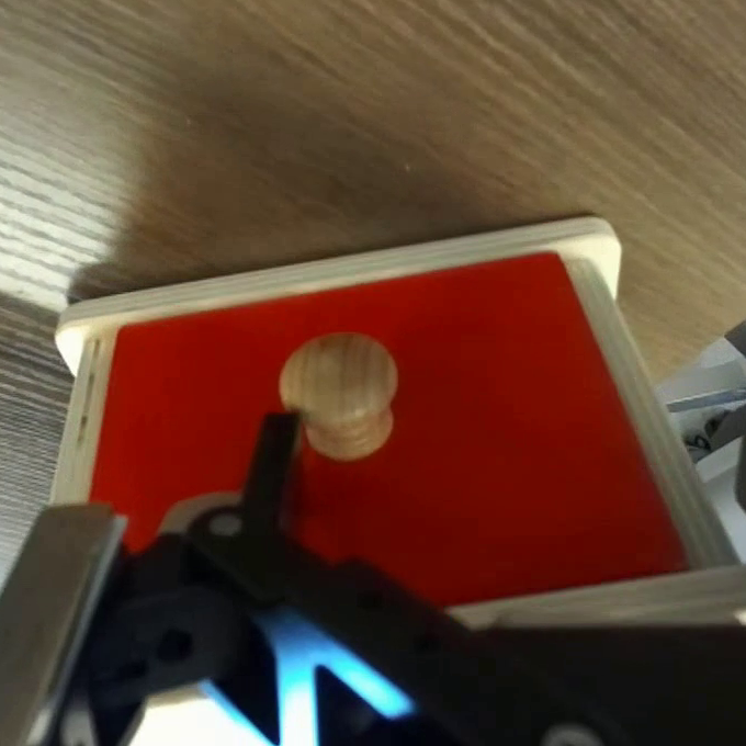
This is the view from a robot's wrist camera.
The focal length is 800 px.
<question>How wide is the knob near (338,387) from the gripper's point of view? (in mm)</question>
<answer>23 millimetres</answer>
